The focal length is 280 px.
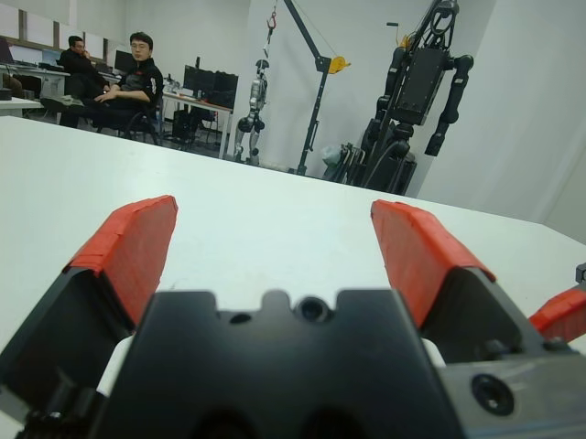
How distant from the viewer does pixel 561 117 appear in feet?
7.818

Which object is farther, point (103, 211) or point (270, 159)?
point (270, 159)

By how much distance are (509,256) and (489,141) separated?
9.088ft

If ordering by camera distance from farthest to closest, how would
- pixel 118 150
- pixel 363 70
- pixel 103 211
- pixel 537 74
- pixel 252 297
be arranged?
pixel 363 70, pixel 537 74, pixel 118 150, pixel 103 211, pixel 252 297

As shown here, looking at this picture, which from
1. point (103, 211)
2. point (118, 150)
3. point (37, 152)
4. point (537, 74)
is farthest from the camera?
point (537, 74)

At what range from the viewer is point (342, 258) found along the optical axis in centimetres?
33.2

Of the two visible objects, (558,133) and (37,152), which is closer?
(37,152)

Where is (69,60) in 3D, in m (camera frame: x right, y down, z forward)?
(-1.765, -1.450, 2.310)

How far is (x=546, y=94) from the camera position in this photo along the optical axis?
2339mm

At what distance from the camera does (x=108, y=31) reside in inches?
135.83

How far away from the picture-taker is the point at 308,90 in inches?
119.93

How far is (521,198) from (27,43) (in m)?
5.369

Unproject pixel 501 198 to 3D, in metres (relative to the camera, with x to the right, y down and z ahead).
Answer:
(2.227, -0.309, 2.697)

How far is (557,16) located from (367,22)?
5.285ft

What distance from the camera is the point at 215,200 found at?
0.413 metres

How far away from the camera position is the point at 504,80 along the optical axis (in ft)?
7.704

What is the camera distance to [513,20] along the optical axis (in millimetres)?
2182

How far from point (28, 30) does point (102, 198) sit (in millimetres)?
4069

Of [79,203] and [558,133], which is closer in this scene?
[79,203]

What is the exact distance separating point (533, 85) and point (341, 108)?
5.615 feet

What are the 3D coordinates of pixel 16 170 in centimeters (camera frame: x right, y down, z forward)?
(-32.6, -7.5, 34.1)

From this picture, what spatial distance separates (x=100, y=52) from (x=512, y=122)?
471.0 centimetres

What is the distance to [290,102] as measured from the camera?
310.8 cm
